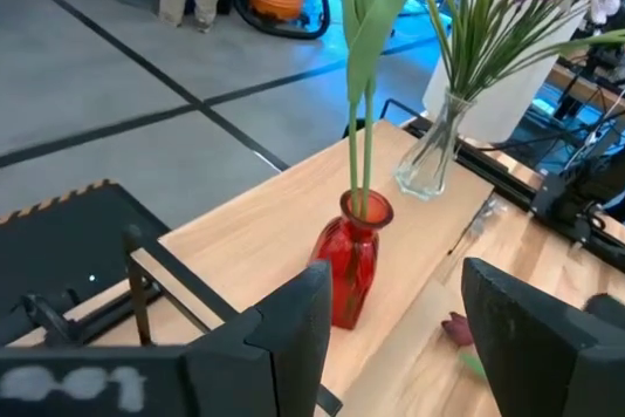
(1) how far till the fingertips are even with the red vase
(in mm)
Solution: Approx. 146 mm
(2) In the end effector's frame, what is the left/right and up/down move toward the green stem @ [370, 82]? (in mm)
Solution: 8 mm to the left, 50 mm up
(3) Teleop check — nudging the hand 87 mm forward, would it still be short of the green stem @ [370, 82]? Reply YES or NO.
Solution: YES
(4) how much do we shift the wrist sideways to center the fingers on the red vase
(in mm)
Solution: 24 mm to the left
